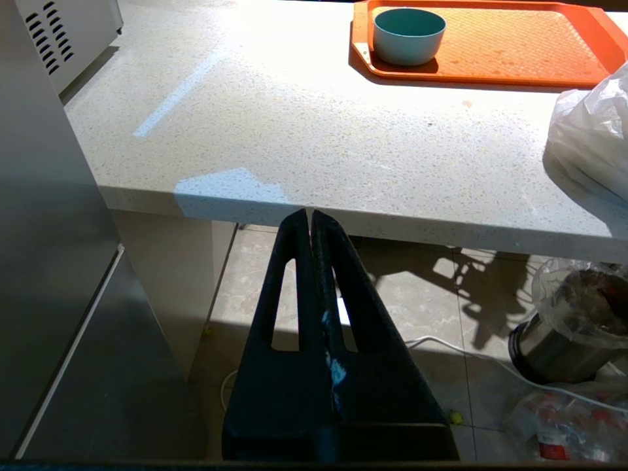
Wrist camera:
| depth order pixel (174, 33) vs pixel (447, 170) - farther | Pixel (174, 33). |
